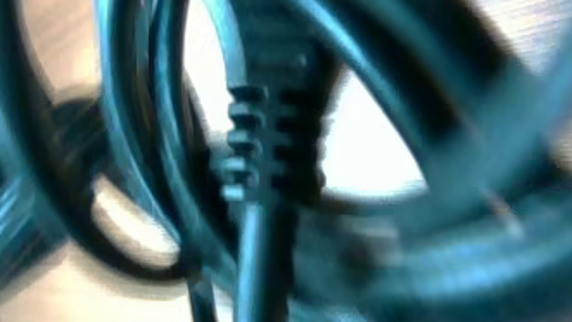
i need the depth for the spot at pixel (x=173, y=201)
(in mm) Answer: About 92 mm.
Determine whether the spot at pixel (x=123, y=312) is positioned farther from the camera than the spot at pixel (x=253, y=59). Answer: Yes.
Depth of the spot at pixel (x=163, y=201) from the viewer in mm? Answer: About 92 mm.
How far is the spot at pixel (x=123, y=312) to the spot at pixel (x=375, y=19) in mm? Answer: About 451 mm.
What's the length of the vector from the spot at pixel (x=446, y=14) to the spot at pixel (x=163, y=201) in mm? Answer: About 52 mm.
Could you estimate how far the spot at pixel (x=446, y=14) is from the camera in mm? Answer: About 72 mm.
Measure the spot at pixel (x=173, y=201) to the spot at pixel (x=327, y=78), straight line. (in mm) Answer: About 33 mm.
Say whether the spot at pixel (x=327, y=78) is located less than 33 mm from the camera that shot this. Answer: No.
